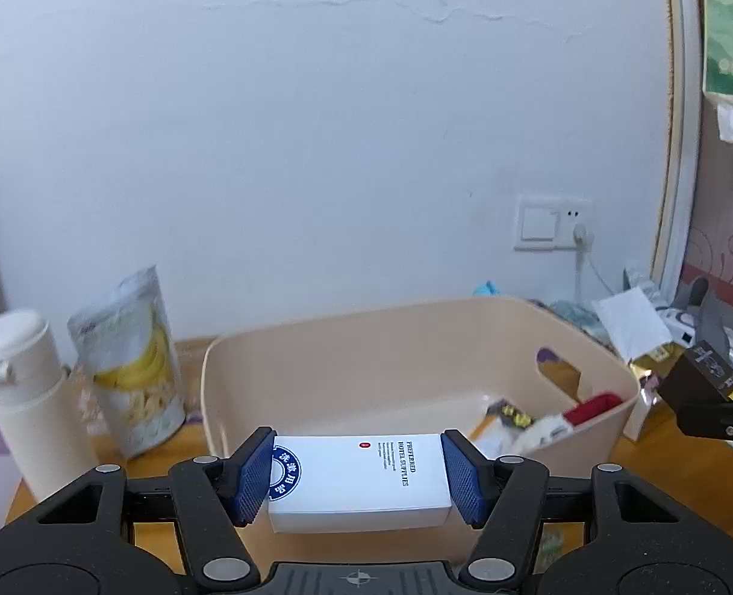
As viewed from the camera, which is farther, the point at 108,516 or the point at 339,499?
the point at 339,499

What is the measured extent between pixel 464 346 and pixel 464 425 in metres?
0.078

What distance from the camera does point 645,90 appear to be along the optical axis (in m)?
0.678

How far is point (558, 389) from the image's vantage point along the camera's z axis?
37.9 centimetres

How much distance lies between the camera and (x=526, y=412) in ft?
1.371

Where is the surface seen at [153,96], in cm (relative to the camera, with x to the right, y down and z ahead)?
(-26.1, -25.5, 47.6)

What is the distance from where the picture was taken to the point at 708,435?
18.0 centimetres

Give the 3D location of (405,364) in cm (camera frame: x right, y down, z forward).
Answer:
(3.7, 6.3, 42.3)

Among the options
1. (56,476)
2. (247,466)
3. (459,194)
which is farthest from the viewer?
(459,194)

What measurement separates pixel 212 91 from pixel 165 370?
1.122ft

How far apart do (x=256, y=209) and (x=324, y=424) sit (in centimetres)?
30.1

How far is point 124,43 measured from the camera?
437mm

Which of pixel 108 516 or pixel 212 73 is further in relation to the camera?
pixel 212 73

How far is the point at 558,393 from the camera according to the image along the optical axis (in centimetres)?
37.6

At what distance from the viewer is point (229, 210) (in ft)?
1.829

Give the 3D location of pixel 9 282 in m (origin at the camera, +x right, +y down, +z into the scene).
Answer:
(-0.498, -0.033, 0.483)

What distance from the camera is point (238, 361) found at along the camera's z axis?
1.174ft

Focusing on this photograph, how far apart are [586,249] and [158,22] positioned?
29.75 inches

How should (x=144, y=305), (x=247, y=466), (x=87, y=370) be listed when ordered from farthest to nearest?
(x=144, y=305) > (x=87, y=370) > (x=247, y=466)

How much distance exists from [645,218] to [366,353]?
0.717 metres

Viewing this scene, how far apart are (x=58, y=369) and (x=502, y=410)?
0.374 metres

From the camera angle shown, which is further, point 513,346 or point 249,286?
point 249,286

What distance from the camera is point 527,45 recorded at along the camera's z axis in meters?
0.589
